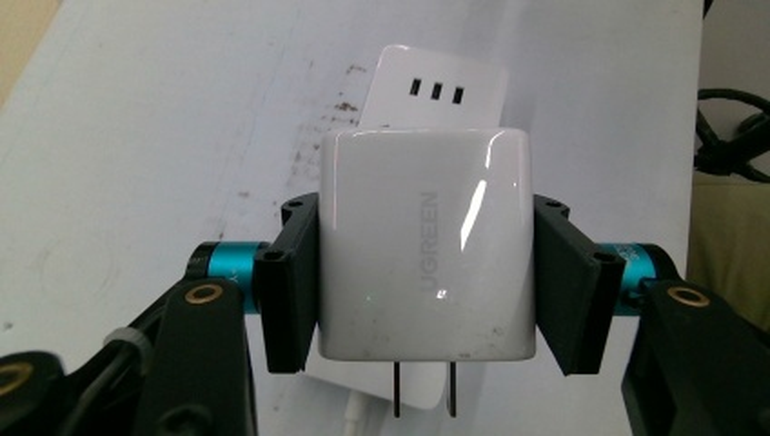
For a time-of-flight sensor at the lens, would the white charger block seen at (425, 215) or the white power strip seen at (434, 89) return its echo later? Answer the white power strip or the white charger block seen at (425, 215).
the white power strip

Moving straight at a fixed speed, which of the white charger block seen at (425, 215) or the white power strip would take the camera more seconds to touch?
the white power strip

